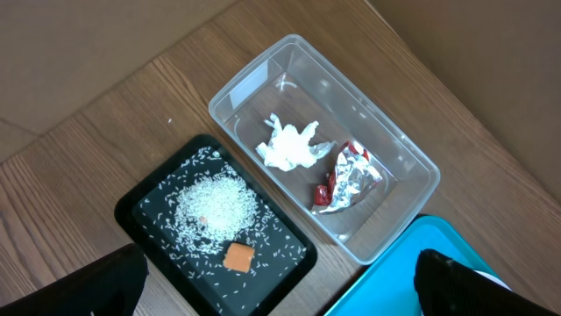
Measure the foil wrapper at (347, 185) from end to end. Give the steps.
Actual size ≈ 12.1 cm
Endpoints: (331, 213), (368, 152)
Size in pixels = sqrt((368 - 331)^2 + (213 - 152)^2) = 71 px
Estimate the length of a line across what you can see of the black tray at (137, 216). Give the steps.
Actual size ≈ 19.8 cm
Endpoints: (168, 279), (264, 192)
Size in pixels = sqrt((264 - 168)^2 + (279 - 192)^2) = 130 px
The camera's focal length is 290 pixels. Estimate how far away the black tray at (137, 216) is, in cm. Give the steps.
Depth = focal length * actual size / size in pixels = 290 * 19.8 / 130 = 44.2 cm
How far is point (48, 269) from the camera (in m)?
0.421
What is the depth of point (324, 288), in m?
0.460
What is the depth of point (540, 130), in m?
0.476
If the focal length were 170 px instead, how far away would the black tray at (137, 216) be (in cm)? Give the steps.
Depth = focal length * actual size / size in pixels = 170 * 19.8 / 130 = 25.9 cm
